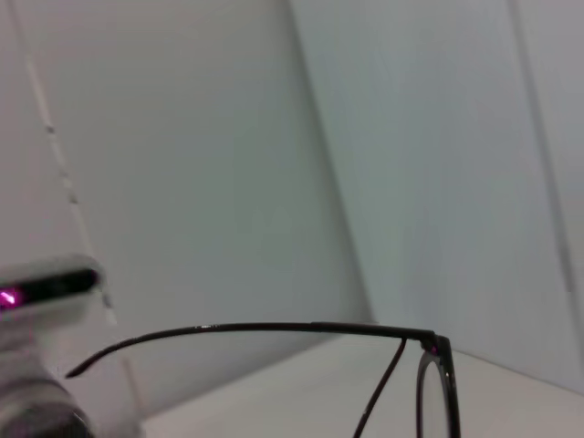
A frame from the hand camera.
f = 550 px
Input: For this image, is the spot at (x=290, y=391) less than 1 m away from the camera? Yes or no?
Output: yes
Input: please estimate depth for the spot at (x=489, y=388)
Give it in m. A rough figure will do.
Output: 0.62
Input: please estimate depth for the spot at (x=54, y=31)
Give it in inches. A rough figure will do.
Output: 28
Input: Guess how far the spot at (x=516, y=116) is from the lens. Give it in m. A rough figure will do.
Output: 0.53
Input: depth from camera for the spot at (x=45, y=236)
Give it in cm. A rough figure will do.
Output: 71
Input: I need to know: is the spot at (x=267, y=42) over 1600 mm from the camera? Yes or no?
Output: no
